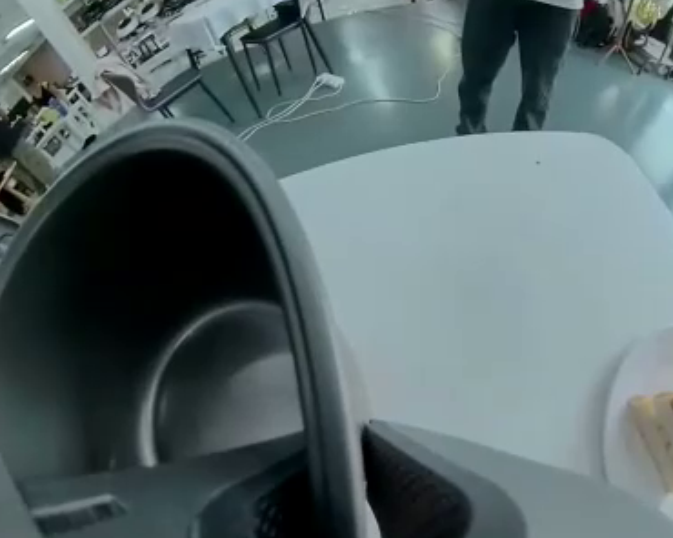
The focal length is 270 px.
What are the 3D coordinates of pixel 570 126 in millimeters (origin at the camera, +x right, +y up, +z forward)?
(1314, 866, 1166)

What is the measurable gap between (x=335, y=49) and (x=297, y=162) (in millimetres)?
1601

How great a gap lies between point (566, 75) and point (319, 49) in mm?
1831

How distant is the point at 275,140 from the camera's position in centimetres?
158.7

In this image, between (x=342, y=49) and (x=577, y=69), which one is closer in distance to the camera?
(x=577, y=69)

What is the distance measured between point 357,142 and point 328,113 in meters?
0.39

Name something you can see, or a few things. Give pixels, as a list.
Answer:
- worktop [522, 273]
- pot [106, 328]

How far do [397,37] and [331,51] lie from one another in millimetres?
625

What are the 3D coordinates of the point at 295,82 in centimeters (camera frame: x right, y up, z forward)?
(-34.1, 143.0, 192.1)

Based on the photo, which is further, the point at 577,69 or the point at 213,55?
the point at 213,55

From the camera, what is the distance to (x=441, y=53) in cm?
177.7

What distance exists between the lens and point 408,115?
143.1cm

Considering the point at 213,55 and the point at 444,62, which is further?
the point at 213,55

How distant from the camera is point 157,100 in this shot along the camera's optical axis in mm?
1500

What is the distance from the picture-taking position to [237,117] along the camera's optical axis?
188.0 cm

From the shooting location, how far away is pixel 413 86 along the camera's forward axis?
5.169 ft

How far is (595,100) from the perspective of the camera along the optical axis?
1220mm

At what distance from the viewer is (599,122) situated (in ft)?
3.72
